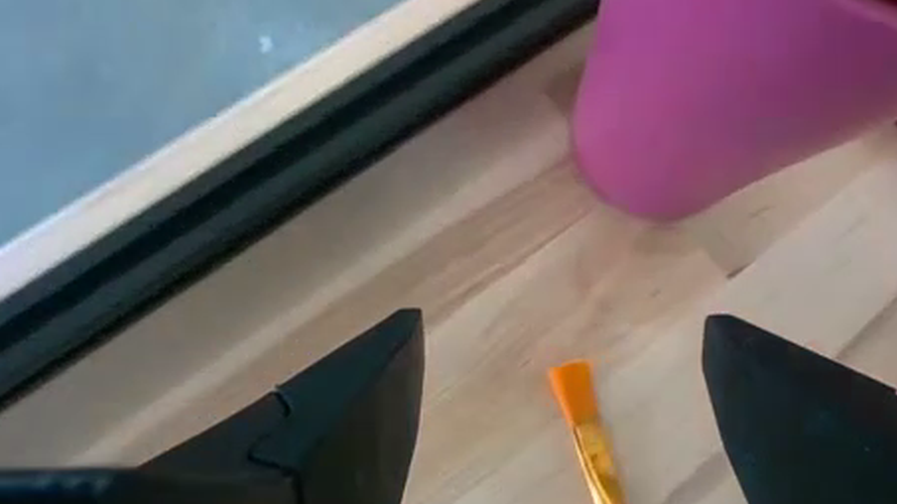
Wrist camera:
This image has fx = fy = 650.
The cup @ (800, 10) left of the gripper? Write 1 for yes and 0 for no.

0

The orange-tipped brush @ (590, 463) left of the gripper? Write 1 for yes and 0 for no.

0

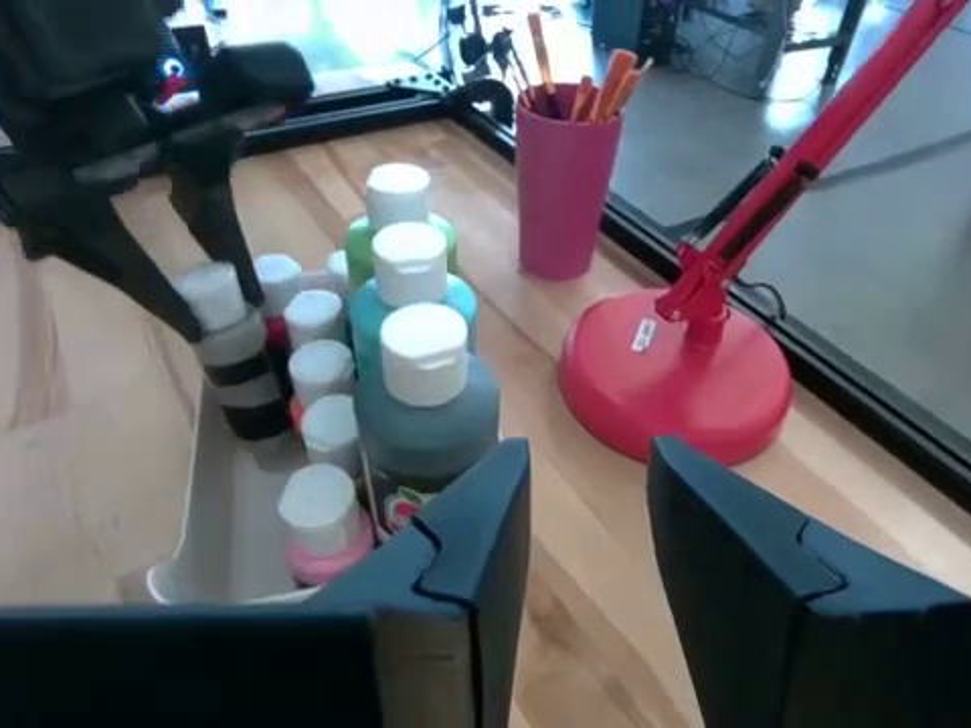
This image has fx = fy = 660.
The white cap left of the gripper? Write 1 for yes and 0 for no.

1

